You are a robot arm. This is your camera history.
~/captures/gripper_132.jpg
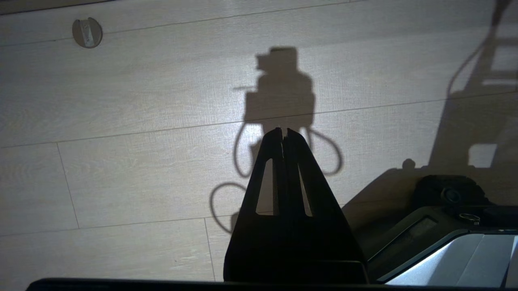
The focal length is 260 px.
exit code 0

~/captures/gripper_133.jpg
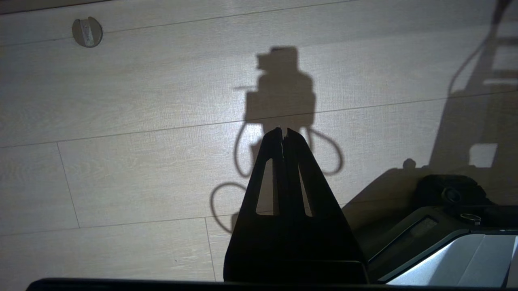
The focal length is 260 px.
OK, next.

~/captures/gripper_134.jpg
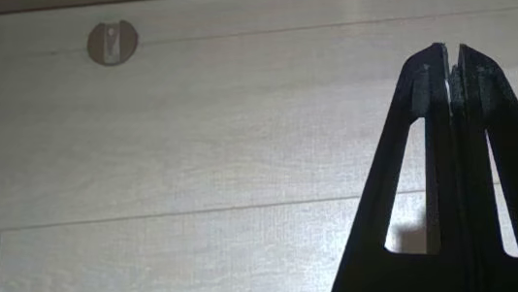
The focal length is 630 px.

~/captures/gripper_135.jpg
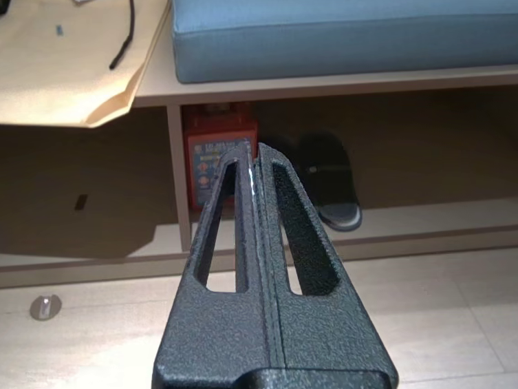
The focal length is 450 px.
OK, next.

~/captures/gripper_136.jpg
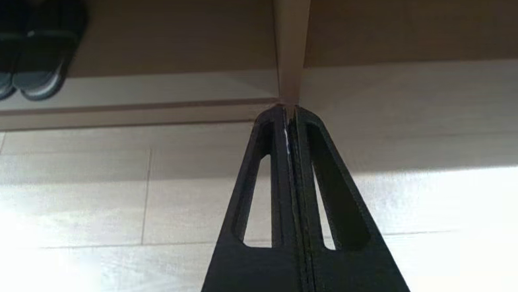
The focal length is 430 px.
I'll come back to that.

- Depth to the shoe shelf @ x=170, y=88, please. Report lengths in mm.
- Roughly 836 millimeters.
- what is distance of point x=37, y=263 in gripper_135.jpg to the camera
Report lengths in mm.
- Roughly 826 millimeters.
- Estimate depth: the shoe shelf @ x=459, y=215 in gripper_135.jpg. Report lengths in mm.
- Roughly 967 millimeters.
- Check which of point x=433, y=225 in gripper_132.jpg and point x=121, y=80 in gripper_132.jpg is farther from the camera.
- Point x=121, y=80 in gripper_132.jpg.
